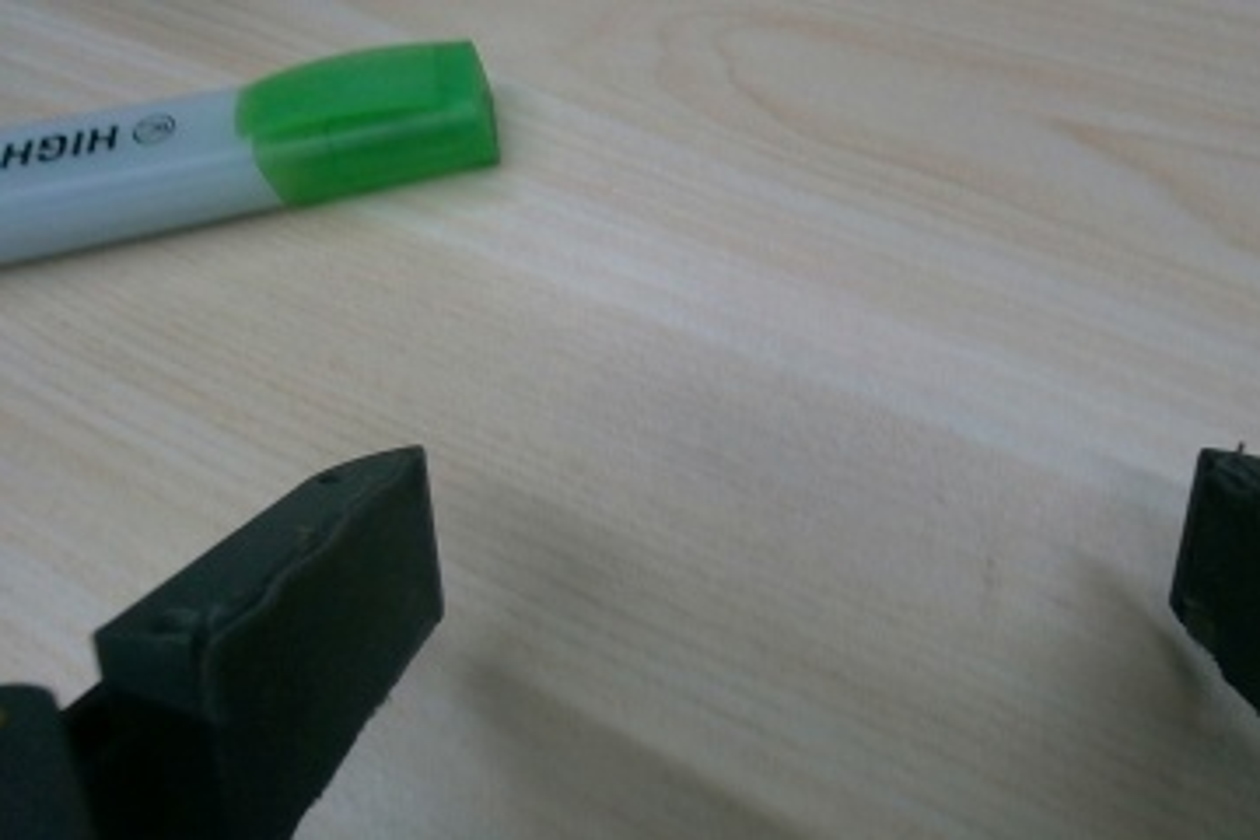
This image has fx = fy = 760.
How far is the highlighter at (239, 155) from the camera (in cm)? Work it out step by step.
Physical size: about 2.1 cm
Edge pixels: (226, 93), (251, 210)
Apparent size = sqrt((251 - 226)^2 + (210 - 93)^2) = 120 px
Distance = focal length * physical size / apparent size = 760 * 2.1 / 120 = 13.3 cm
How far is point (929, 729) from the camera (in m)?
0.095
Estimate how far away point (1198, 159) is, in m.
0.137
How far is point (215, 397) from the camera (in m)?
0.123
